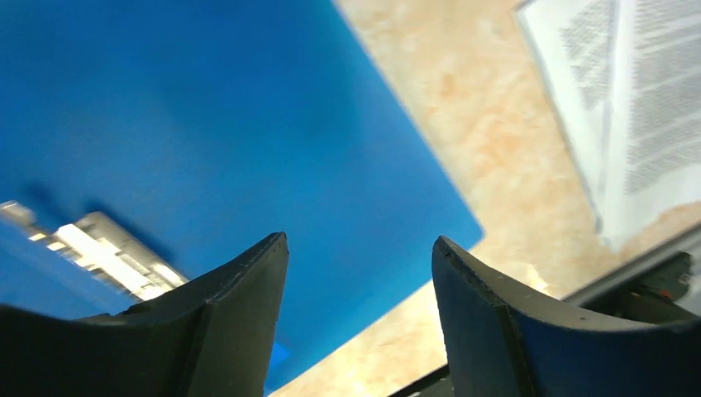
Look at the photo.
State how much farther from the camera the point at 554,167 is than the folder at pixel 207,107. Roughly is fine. 105 mm
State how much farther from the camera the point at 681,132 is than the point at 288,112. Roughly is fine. 127 mm
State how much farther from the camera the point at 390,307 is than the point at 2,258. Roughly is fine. 108 mm
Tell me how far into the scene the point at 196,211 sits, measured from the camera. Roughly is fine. 252 mm
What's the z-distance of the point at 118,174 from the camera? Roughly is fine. 230 mm
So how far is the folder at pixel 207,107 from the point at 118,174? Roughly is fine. 72 mm
